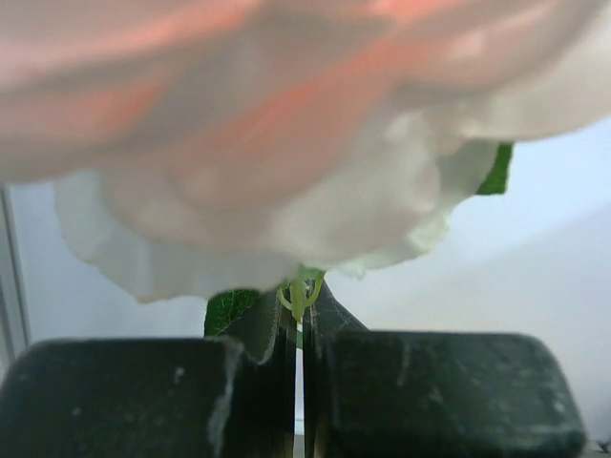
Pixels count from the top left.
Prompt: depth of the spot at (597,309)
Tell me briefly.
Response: I'd estimate 0.64 m.

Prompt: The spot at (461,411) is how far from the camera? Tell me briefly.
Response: 0.03 m.

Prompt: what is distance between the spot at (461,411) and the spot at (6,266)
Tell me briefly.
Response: approx 0.61 m

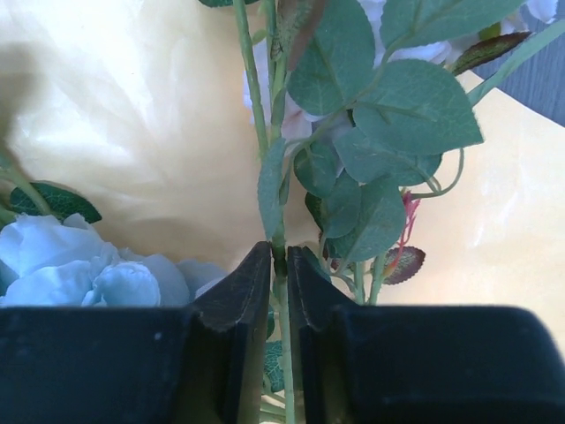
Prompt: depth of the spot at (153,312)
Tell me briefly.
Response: I'd estimate 0.03 m.

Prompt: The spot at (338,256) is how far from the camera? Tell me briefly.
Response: 0.16 m.

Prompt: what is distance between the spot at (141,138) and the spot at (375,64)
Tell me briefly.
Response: approx 0.10 m

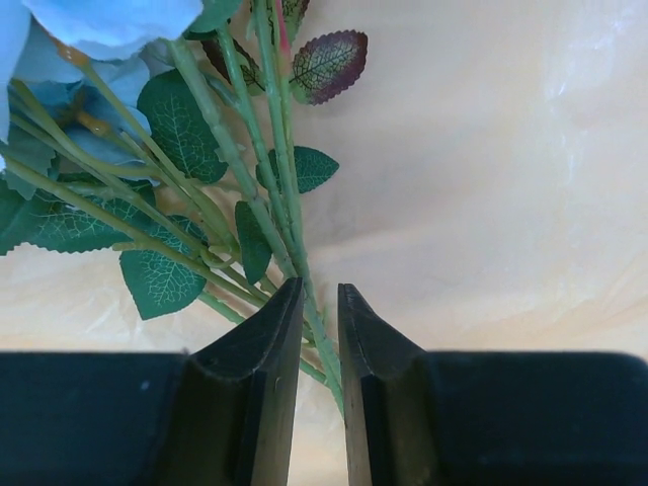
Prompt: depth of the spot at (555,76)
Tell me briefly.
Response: I'd estimate 0.16 m.

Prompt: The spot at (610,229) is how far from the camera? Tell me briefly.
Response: 0.22 m.

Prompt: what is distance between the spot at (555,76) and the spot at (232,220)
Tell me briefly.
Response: approx 0.14 m

